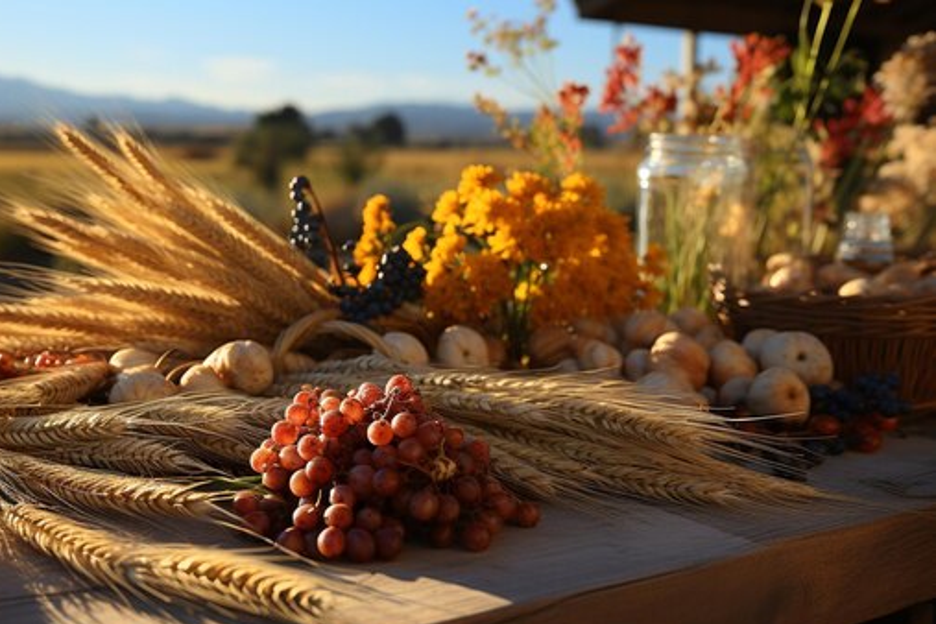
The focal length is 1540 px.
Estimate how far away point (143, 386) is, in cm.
90.0
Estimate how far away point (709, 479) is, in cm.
81.4
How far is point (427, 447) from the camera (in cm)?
74.9
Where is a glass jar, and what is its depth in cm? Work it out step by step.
Position in the image: (695, 213)
Endpoints: (689, 135), (702, 307)
Size in pixels = √((702 − 689)² + (307 − 135)²) = 172 px
Real size ≈ 13.6 cm
Depth = focal length × real size / size in pixels = 1540 × 13.6 / 172 = 121.8 cm
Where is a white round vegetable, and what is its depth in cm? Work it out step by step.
Position in the image: (798, 355)
Endpoints: (765, 344), (833, 368)
Size in pixels = √((833 − 765)² + (368 − 344)²) = 72 px
Real size ≈ 4.5 cm
Depth = focal length × real size / size in pixels = 1540 × 4.5 / 72 = 96.2 cm
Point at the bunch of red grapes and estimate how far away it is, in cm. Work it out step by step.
Position in the image: (375, 479)
Endpoints: (253, 468), (538, 508)
Size in pixels = √((538 − 253)² + (508 − 468)²) = 288 px
Real size ≈ 14.1 cm
Depth = focal length × real size / size in pixels = 1540 × 14.1 / 288 = 75.4 cm
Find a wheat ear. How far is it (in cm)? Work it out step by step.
Position in the image: (176, 567)
Endpoints: (6, 523), (327, 608)
Size in pixels = √((327 − 6)² + (608 − 523)²) = 332 px
Real size ≈ 15.1 cm
Depth = focal length × real size / size in pixels = 1540 × 15.1 / 332 = 70.0 cm
